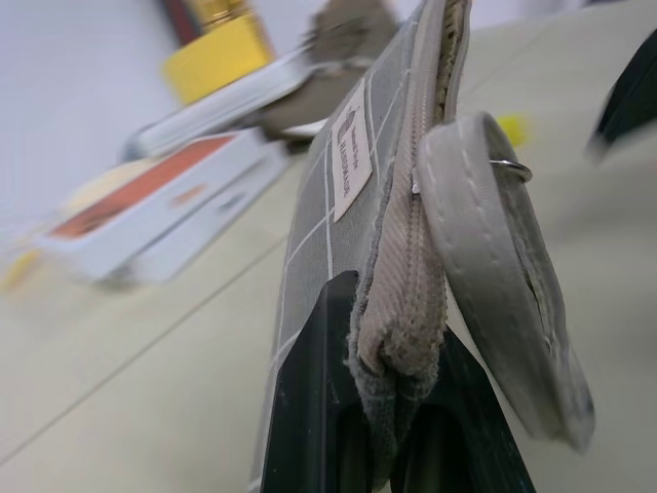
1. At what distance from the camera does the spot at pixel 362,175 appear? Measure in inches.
5.2
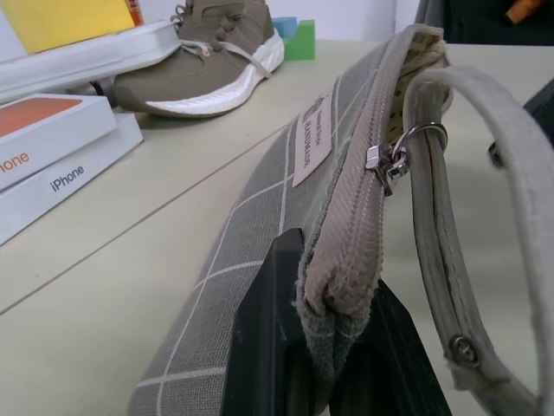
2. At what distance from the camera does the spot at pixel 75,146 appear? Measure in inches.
10.6
